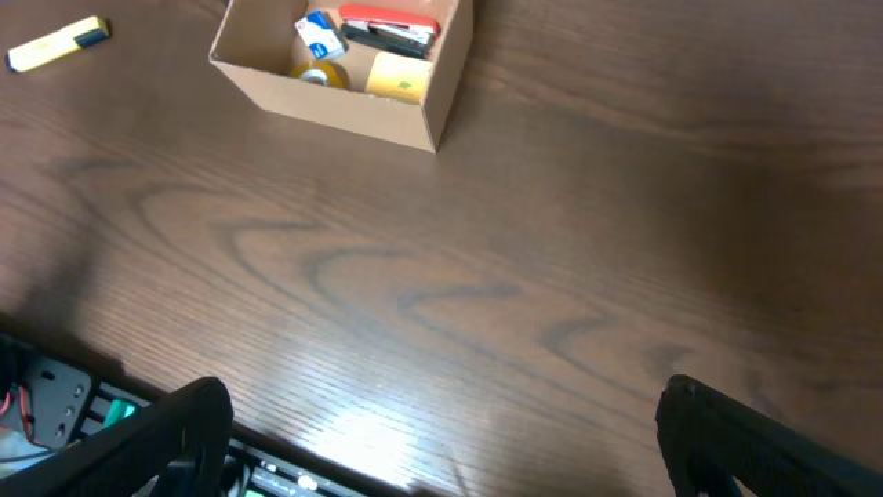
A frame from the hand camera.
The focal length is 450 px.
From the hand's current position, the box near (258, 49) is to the left.
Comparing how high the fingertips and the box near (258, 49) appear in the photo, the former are lower.
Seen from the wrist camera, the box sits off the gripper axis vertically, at 0.066 meters up.
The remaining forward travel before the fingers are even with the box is 0.392 meters.
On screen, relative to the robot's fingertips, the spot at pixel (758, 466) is lower.
